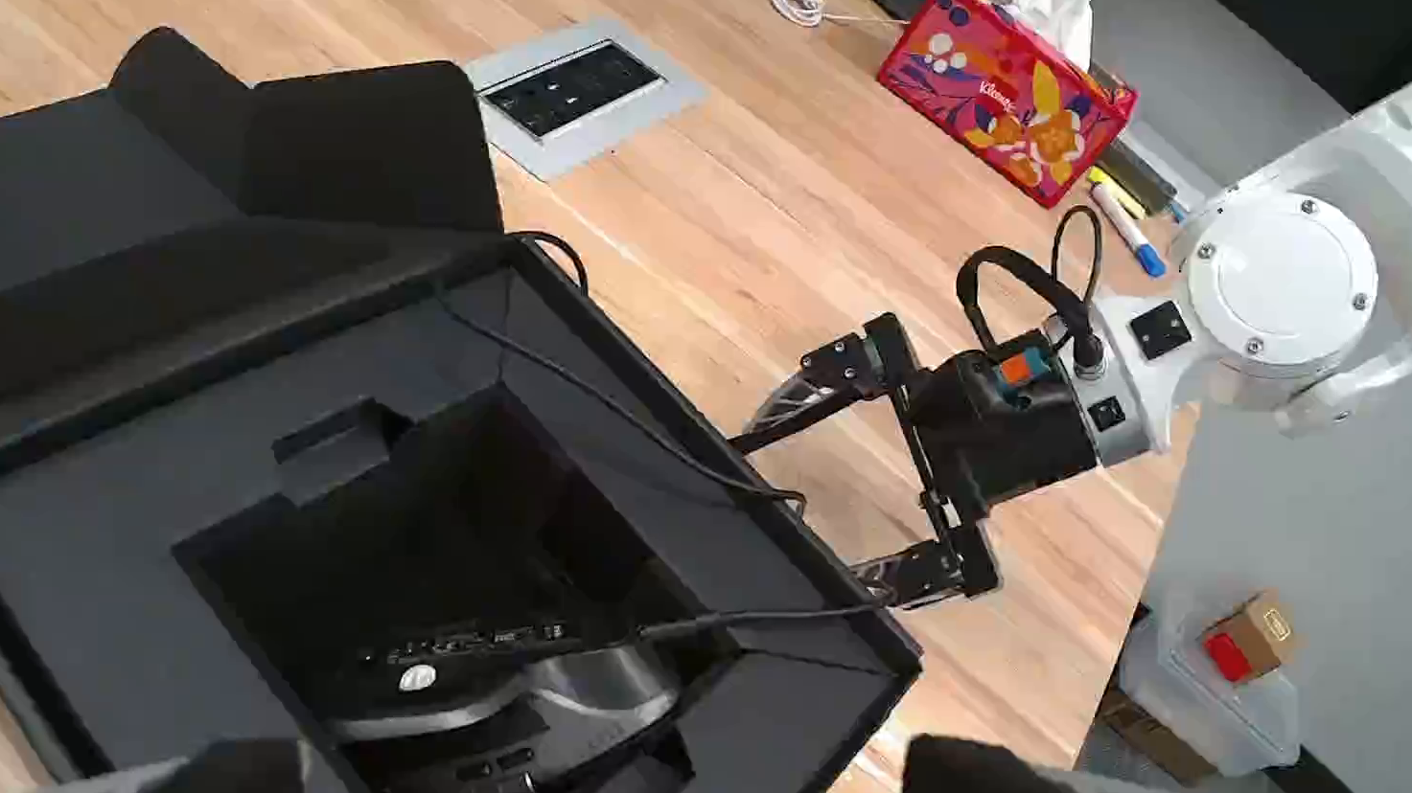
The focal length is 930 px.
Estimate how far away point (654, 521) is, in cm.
30.7
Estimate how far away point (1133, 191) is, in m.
1.03
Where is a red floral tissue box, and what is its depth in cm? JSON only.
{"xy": [972, 65], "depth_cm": 87.7}
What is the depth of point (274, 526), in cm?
27.0
